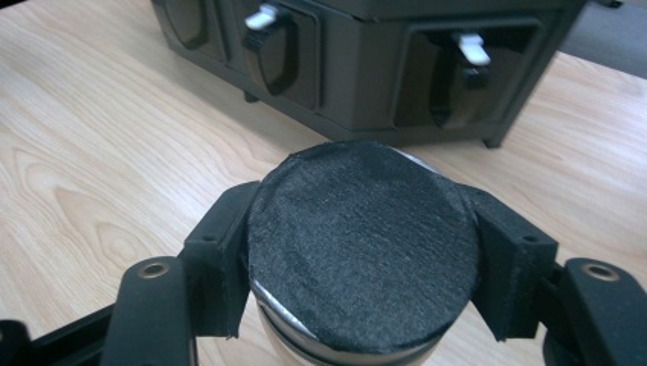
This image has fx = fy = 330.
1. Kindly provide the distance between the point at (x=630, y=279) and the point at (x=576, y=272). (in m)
Roughly 0.009 m.
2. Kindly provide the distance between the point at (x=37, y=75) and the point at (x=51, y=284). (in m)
Roughly 0.263 m.
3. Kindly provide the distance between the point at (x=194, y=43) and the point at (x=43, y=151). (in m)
Roughly 0.165 m.
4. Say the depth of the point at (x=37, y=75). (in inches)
Roughly 14.1 in.
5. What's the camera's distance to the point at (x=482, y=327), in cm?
Roughly 20.7 cm.
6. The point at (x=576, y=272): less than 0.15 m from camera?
Yes.
